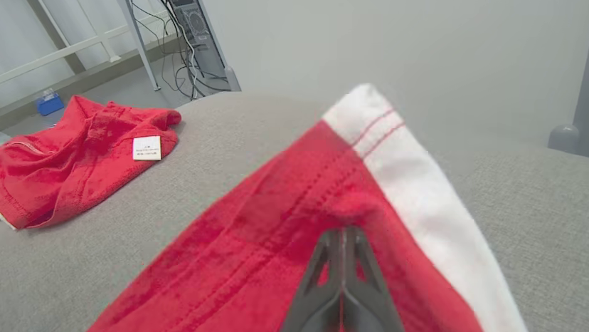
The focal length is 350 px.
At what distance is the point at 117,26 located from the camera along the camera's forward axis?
102.10 inches

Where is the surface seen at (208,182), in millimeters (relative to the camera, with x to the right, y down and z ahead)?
(-74, 15, 315)

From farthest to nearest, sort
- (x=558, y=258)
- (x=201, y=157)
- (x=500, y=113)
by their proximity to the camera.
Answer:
(x=500, y=113) > (x=201, y=157) > (x=558, y=258)

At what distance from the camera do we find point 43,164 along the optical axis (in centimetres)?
36.6

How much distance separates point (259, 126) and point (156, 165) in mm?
115

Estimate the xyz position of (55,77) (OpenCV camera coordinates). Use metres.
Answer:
(-1.527, -0.559, 2.484)

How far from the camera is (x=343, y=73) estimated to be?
2.538 ft

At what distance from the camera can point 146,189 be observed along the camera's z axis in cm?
33.9

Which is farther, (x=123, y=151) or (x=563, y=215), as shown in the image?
(x=123, y=151)

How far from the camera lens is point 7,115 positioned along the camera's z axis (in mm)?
2243

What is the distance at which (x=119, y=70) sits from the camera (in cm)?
255.7

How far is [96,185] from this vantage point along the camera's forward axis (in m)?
0.35

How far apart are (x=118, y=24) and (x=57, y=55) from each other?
0.43m

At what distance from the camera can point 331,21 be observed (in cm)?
72.4

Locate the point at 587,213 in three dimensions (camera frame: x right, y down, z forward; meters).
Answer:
(0.168, 0.026, 0.180)

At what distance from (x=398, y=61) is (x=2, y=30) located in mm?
2581

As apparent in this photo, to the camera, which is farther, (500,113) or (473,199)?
(500,113)

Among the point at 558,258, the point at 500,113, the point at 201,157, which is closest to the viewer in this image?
the point at 558,258

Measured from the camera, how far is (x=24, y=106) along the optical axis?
2290 millimetres

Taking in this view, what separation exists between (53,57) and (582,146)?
2.81 meters

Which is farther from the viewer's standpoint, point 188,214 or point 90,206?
point 90,206

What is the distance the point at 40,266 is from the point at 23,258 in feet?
0.11

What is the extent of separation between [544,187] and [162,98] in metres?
1.91
